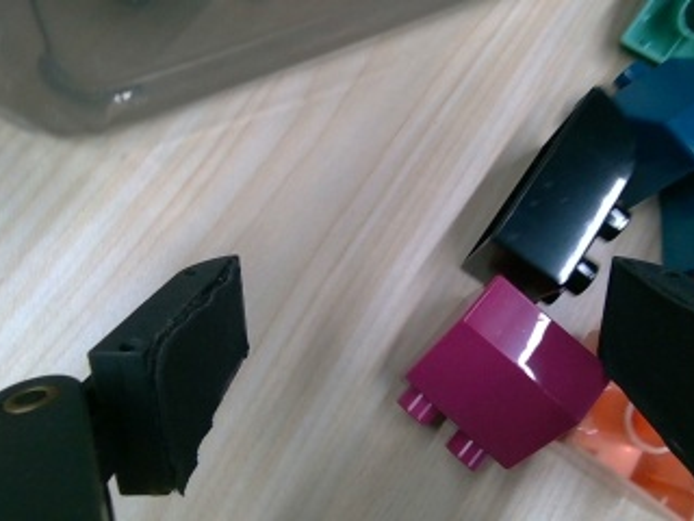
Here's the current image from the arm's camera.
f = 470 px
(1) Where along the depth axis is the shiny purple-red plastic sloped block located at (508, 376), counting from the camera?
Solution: 4 in.
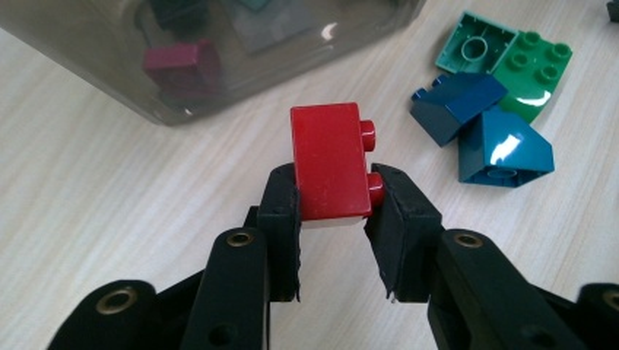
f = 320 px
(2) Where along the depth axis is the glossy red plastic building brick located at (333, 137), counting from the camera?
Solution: 4 in.
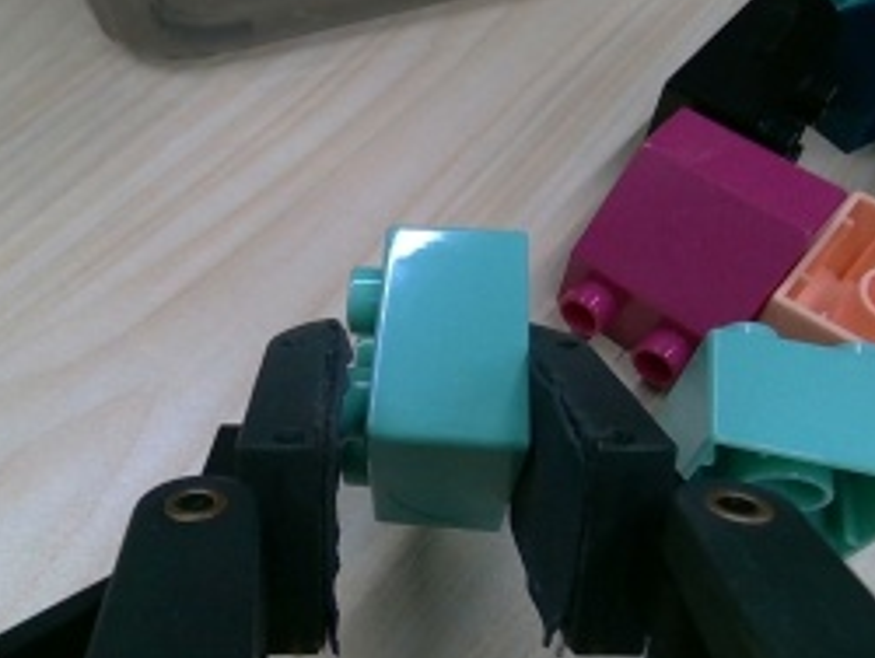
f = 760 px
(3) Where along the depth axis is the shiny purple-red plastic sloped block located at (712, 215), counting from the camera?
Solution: 5 in.
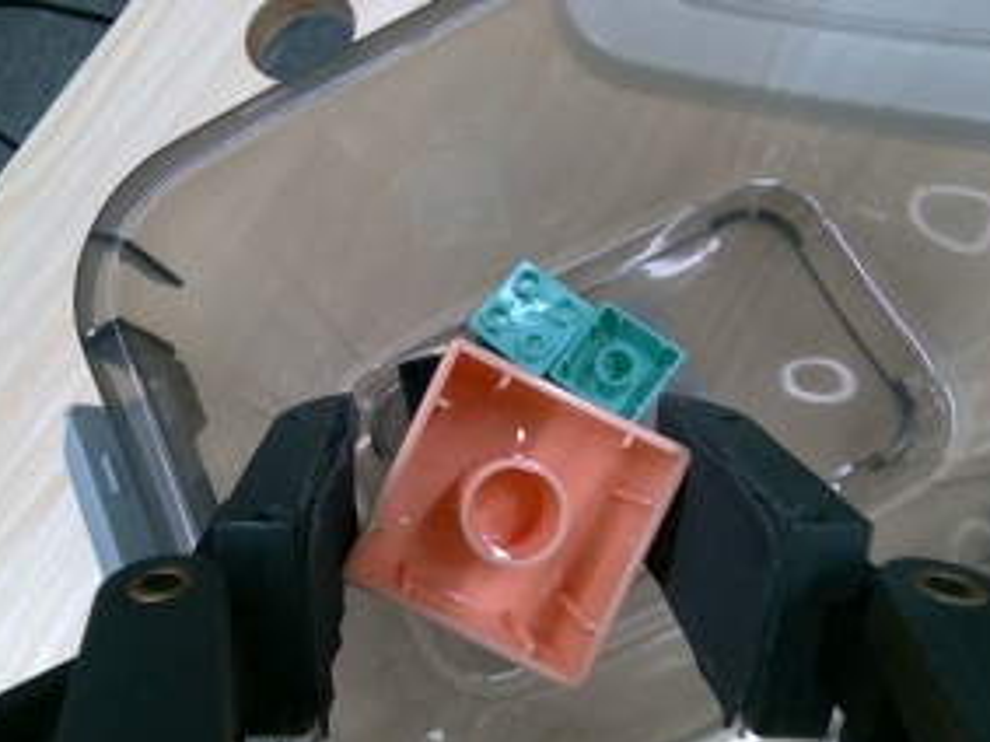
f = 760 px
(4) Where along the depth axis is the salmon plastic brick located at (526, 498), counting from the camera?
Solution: 4 in.
